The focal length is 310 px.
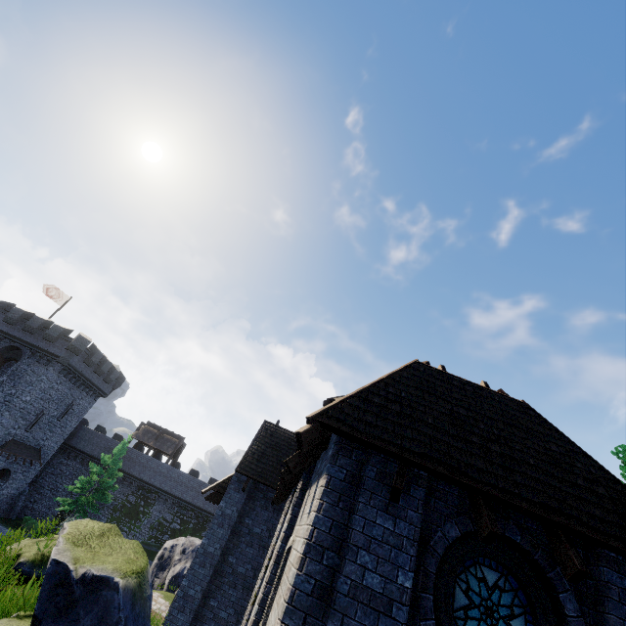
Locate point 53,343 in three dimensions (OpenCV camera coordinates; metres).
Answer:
(-27.15, 3.22, 32.72)

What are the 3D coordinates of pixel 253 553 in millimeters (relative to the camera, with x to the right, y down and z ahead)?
(-2632, 10681, 13922)

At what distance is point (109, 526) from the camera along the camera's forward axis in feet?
19.0

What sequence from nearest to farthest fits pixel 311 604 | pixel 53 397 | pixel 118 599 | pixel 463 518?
pixel 118 599 < pixel 311 604 < pixel 463 518 < pixel 53 397

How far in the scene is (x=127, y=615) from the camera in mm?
3912

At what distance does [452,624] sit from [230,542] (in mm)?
12552

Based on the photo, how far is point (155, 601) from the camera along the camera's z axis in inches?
588

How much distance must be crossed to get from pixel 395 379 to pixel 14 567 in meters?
12.1

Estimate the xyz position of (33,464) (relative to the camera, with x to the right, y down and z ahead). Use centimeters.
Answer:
(-3006, 1626, 3369)

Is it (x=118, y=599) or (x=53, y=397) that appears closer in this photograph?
(x=118, y=599)

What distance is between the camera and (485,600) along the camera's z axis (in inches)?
190

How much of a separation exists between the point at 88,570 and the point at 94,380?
133 ft

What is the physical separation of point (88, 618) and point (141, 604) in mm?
647

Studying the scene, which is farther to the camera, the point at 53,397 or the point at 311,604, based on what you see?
the point at 53,397

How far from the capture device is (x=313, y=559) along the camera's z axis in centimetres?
452

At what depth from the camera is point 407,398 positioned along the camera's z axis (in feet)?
21.8

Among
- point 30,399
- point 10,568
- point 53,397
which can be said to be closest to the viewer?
point 10,568

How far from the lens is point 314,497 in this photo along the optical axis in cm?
551

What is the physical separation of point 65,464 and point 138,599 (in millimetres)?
47670

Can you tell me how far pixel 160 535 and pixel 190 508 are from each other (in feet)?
12.8

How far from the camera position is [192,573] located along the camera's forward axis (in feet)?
43.1

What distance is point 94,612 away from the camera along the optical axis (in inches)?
151

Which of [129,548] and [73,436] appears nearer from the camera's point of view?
[129,548]
